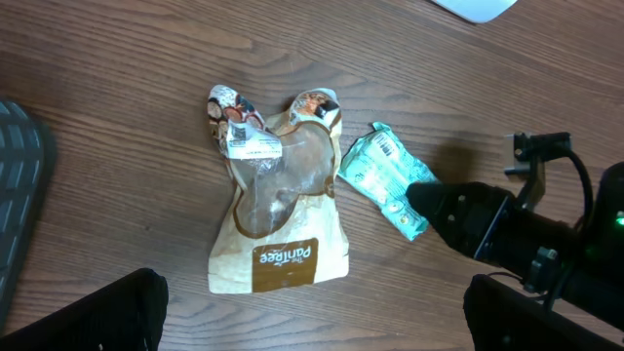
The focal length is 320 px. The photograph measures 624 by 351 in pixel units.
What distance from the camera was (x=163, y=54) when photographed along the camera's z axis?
1.045 ft

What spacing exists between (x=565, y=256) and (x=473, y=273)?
0.594 feet

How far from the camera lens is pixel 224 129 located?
0.943ft

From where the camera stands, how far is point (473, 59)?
1.239 ft

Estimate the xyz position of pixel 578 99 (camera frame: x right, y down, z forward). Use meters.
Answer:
(0.346, -0.100, 0.408)

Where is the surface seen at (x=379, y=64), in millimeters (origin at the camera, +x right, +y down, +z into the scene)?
(75, -127, 358)

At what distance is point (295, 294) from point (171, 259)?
5.59 inches

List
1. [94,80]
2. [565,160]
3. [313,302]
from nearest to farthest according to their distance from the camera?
1. [94,80]
2. [313,302]
3. [565,160]

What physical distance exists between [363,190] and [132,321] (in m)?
0.292

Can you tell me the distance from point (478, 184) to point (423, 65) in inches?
6.28

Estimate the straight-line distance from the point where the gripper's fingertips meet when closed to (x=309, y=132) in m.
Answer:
0.229

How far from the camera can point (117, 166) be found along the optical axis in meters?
0.319

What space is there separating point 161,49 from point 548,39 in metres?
0.458

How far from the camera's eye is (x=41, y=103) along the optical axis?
11.94 inches

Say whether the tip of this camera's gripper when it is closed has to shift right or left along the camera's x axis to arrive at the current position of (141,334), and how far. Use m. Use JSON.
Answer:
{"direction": "left", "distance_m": 0.046}

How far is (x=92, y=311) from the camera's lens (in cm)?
6.8

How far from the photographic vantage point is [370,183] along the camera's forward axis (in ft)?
1.140

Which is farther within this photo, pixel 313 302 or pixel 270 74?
pixel 313 302

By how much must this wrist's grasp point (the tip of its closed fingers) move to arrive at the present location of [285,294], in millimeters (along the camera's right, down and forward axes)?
(-31, 101, 265)

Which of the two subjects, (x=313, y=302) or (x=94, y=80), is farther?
(x=313, y=302)

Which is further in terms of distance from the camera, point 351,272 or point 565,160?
point 565,160

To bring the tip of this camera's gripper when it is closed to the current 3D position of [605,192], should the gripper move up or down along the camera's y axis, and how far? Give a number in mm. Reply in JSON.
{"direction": "up", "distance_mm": 24}

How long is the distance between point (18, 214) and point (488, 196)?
40.4cm

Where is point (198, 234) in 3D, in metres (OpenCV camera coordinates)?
(-0.123, 0.062, 0.338)

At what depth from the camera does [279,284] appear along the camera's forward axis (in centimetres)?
33.6

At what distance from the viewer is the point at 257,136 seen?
288 mm

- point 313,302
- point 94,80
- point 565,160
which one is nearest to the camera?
point 94,80
